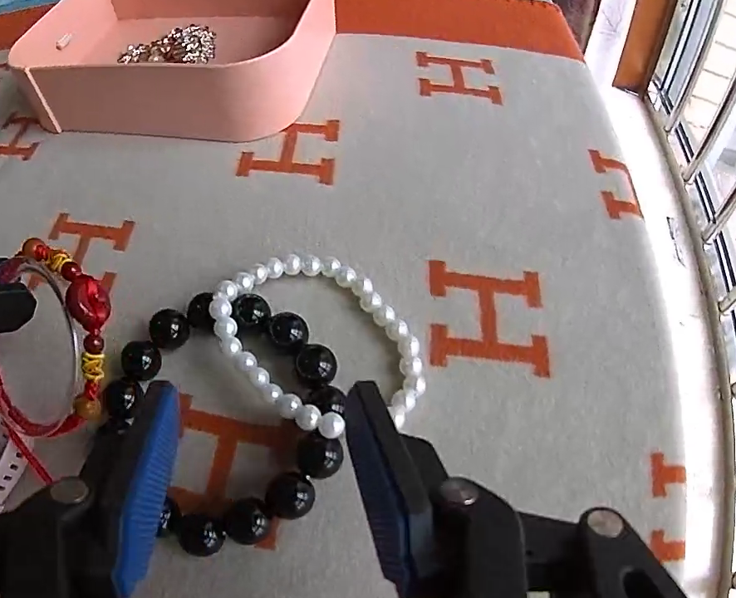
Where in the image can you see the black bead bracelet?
[311, 363]

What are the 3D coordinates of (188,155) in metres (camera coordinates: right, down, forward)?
(-0.086, -0.070, 0.231)

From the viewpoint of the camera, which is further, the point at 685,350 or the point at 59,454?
the point at 685,350

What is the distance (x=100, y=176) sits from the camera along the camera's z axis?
0.734 ft

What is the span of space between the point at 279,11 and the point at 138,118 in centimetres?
13.1

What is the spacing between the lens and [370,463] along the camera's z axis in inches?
3.71

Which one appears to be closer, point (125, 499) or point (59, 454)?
point (125, 499)

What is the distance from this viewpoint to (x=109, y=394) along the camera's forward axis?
15.8cm

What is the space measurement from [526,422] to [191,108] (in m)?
0.198

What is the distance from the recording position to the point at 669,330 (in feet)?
0.614

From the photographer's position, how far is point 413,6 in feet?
1.011

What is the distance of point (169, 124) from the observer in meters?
0.230

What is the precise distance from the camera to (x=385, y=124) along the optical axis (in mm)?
243

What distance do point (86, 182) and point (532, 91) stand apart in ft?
0.808

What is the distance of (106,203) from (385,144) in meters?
0.137

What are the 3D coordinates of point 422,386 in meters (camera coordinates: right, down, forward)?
(0.019, 0.030, 0.173)

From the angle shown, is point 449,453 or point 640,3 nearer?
point 449,453

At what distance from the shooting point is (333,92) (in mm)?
255
